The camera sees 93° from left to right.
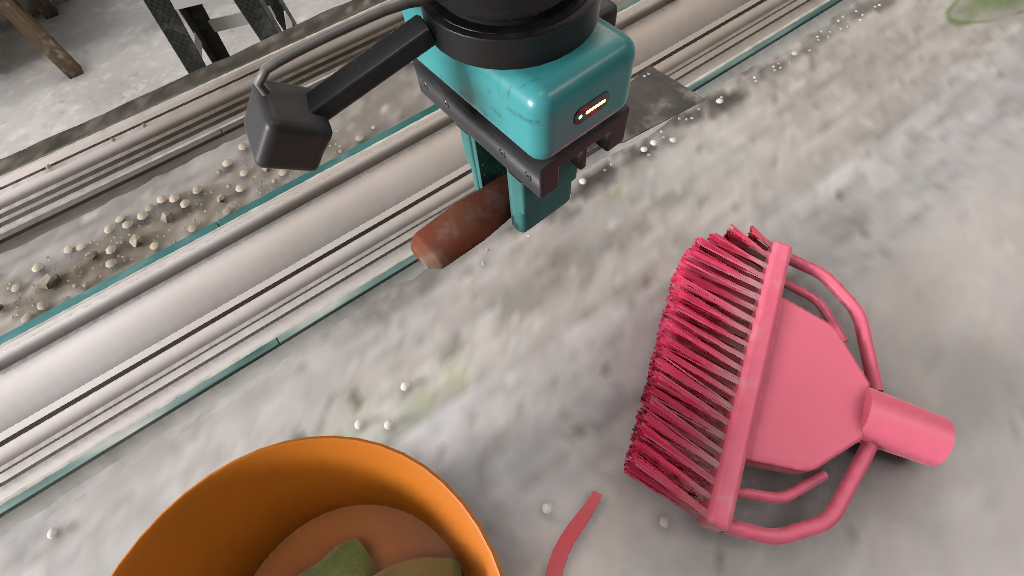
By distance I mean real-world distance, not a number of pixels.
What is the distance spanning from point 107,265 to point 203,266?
92 mm

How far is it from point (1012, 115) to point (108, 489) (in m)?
0.772

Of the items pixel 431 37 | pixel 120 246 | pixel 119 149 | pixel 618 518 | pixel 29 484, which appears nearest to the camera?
pixel 431 37

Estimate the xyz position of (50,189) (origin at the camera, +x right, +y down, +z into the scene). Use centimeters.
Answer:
(-41.1, -8.8, 43.4)

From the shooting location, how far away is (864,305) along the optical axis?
1.162 feet

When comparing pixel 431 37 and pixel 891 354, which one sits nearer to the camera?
pixel 431 37

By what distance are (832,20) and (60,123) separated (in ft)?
7.402

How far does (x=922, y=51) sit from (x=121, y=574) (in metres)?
0.726

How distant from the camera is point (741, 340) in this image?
0.316 meters

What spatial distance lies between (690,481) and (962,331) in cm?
23.6

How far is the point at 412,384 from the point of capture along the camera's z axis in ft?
1.139

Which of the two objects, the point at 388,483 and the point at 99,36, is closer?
the point at 388,483

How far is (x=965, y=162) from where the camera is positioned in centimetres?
40.8

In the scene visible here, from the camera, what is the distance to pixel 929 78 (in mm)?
454

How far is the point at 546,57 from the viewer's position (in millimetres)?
177

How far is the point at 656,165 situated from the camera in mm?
426

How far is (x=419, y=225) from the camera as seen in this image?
397mm

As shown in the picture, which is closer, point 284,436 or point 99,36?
point 284,436

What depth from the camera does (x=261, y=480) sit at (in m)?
0.265

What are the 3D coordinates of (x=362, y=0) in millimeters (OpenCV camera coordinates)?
(-173, -333, 565)

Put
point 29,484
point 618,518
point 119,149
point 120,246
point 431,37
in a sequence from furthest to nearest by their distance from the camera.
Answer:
point 119,149 → point 120,246 → point 29,484 → point 618,518 → point 431,37

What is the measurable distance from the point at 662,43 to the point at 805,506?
41.2cm

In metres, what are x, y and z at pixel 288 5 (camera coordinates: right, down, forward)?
(-0.885, -1.119, 1.931)
